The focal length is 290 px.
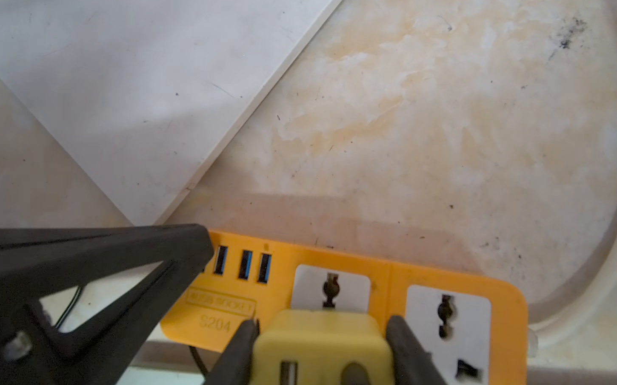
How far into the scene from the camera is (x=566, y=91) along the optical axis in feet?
0.50

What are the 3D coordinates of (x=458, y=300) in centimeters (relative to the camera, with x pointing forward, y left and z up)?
(12.2, -6.4, -4.3)

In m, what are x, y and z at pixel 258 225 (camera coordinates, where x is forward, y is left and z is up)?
(0.171, 0.029, -0.018)

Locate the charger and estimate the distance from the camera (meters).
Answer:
(306,340), 0.084 meters

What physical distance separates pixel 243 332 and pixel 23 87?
0.746 feet

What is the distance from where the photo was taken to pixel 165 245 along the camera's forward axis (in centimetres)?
11.9

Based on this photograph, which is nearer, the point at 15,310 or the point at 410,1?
the point at 15,310

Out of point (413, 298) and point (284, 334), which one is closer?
point (284, 334)

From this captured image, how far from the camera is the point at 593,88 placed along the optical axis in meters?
0.15

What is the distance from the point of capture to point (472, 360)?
0.387 feet

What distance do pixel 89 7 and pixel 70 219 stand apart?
0.13 m

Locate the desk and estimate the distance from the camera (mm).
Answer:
(439, 107), 163 mm

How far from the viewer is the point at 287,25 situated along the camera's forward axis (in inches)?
6.62

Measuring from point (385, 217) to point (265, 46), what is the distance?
11.7cm

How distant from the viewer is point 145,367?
0.16 metres

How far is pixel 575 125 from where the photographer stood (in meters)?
0.15

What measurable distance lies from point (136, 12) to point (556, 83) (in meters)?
0.26

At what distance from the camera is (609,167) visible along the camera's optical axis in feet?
0.47

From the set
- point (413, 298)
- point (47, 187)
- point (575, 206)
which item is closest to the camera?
point (413, 298)
